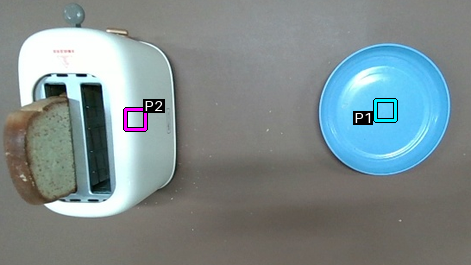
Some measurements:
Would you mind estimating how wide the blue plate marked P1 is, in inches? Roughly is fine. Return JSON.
{"value_in": 8}
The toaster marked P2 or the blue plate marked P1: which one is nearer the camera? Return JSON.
{"value": "toaster"}
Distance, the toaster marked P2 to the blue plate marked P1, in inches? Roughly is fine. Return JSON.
{"value_in": 14}
